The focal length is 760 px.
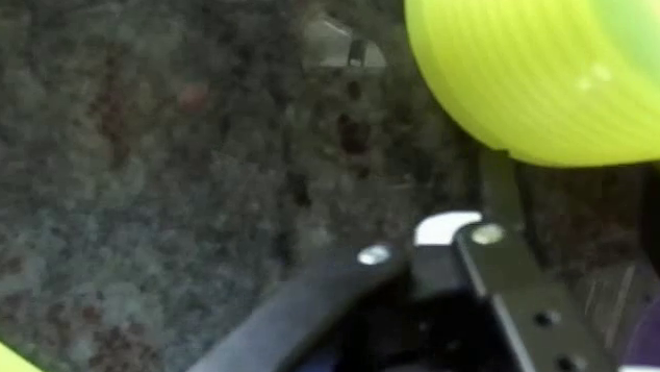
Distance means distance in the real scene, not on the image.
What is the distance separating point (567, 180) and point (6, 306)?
0.400ft

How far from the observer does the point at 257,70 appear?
16.6cm

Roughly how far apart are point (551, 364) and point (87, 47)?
118 millimetres

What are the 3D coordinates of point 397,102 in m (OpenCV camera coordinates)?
(0.015, -0.018, 0.168)

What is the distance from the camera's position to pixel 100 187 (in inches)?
6.61

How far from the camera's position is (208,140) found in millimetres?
168

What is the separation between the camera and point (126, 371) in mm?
172

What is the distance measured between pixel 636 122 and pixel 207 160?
9.3 cm

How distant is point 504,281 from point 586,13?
0.040 meters

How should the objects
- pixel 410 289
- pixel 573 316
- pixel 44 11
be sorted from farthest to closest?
pixel 44 11 > pixel 410 289 > pixel 573 316

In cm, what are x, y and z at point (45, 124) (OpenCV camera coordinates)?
(-5.8, -1.3, 16.6)

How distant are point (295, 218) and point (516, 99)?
6.1 centimetres

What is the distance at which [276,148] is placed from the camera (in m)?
0.168

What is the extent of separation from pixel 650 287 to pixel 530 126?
0.065 m

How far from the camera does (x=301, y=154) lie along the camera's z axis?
16.8 centimetres

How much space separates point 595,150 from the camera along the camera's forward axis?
0.128 m

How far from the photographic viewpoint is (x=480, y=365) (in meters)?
0.109

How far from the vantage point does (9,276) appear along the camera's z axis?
0.169 m

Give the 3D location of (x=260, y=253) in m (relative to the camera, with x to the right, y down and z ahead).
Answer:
(-0.014, 0.014, 0.170)

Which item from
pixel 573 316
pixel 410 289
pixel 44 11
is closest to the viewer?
pixel 573 316

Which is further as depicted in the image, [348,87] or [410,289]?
[348,87]

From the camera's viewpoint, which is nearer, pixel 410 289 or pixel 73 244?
pixel 410 289
